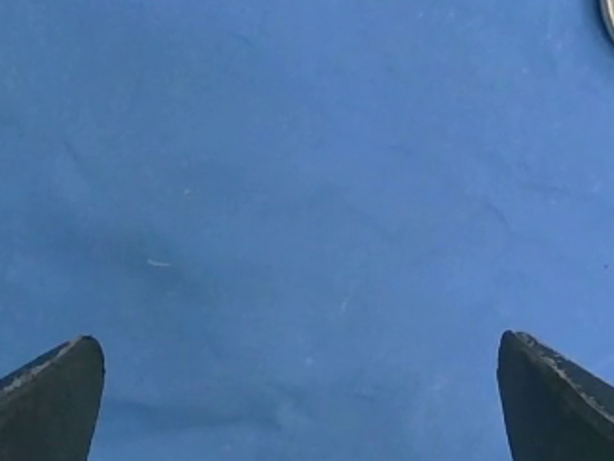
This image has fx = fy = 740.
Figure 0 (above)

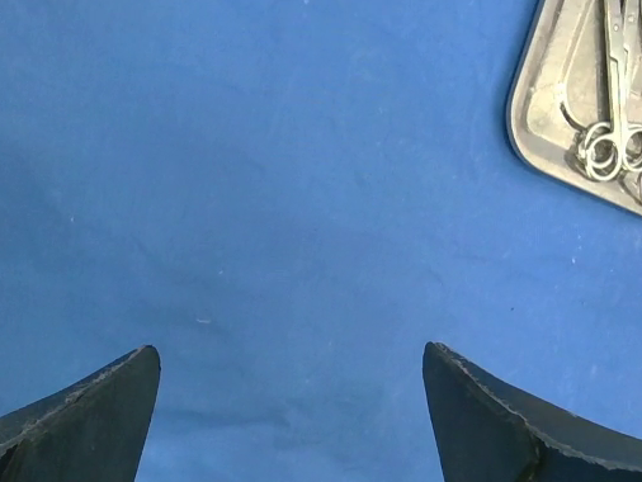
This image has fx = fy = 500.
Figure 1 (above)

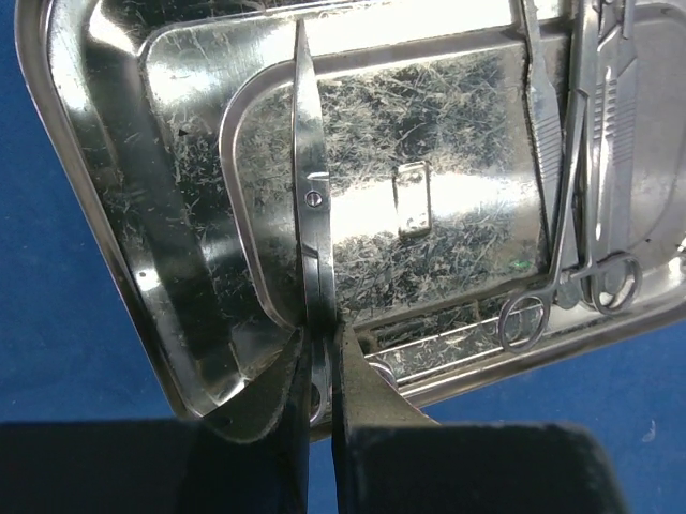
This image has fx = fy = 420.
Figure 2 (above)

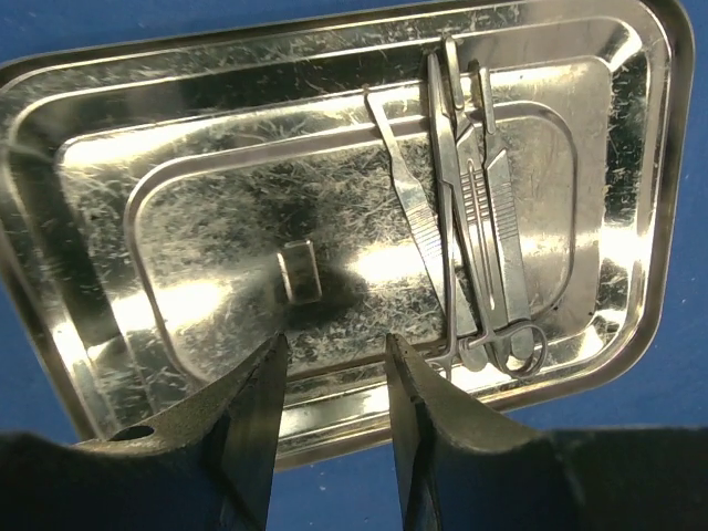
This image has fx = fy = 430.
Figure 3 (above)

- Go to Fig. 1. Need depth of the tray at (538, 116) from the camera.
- 11.7 inches
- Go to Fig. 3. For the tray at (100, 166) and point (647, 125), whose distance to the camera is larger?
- point (647, 125)
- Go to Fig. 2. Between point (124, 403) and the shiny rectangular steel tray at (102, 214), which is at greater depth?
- point (124, 403)
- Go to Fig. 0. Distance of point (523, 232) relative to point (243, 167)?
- 4.8 inches
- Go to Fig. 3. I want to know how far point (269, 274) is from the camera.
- 6.3 inches
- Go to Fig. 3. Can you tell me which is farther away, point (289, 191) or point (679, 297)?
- point (679, 297)
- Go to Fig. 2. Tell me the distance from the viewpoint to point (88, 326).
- 4.9 inches
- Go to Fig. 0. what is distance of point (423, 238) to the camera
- 11.4 inches
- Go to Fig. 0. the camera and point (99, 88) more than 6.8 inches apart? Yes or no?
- yes
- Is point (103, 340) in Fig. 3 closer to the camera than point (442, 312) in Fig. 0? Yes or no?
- yes
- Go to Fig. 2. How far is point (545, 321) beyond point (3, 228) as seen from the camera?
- 2.4 inches
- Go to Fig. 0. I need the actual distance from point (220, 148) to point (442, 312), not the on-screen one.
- 4.4 inches
